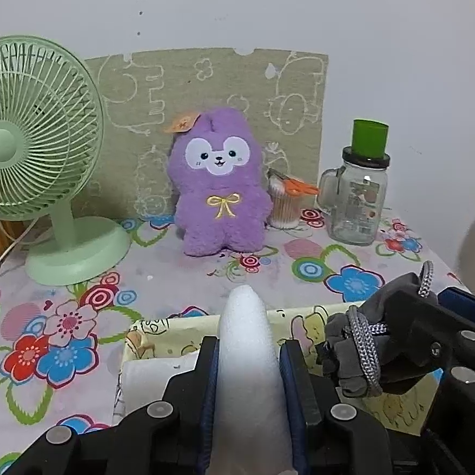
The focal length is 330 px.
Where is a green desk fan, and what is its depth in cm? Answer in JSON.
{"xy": [17, 121], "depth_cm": 24.7}
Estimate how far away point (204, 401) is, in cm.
8.0
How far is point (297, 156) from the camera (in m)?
0.558
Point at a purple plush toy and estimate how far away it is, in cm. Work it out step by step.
Location: (215, 162)
Edges: (177, 188), (260, 176)
Apparent span = √((260 - 177)² + (188 - 176)²) = 84 px
True span ≈ 12.0 cm
Distance = focal length × true span / apparent span = 330 × 12.0 / 84 = 47.1 cm
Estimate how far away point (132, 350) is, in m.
0.202
